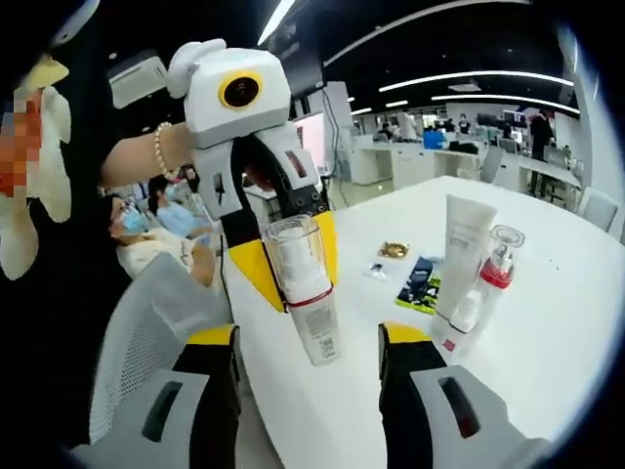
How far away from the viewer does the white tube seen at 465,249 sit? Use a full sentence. The photo places the white tube seen at 465,249 at a depth of 0.172 m.
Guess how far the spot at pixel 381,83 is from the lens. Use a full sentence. The photo places the spot at pixel 381,83 at a depth of 3.963 m.
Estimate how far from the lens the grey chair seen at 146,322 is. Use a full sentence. The grey chair seen at 146,322 is at a depth of 0.193 m.
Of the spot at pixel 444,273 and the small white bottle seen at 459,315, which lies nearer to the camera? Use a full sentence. Out of the spot at pixel 444,273 and the small white bottle seen at 459,315, closest to the camera is the small white bottle seen at 459,315.
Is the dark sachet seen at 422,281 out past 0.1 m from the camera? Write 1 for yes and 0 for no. 1
